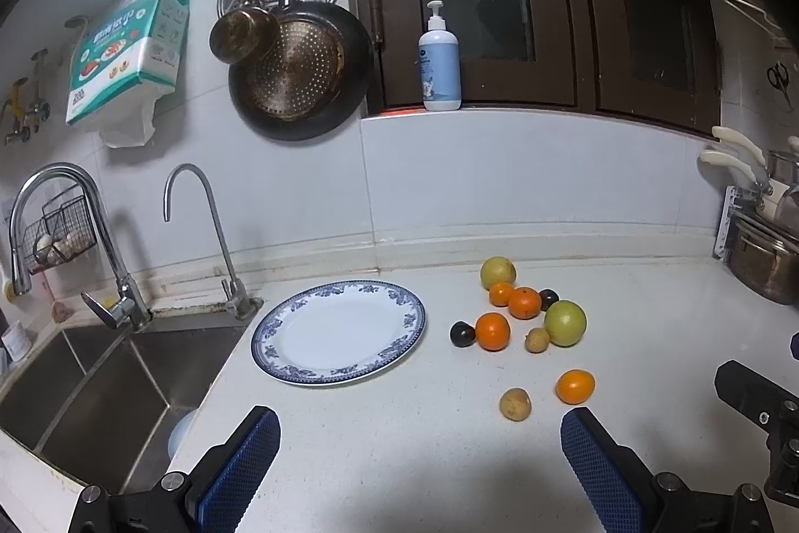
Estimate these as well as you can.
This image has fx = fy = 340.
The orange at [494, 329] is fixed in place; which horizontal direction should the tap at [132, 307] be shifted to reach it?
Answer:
Right
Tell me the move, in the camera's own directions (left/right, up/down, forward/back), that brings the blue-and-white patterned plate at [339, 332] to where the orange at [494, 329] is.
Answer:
174 millimeters right, 7 millimeters up, 63 millimeters back
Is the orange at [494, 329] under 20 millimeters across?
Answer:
No
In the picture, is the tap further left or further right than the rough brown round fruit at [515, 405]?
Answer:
Left
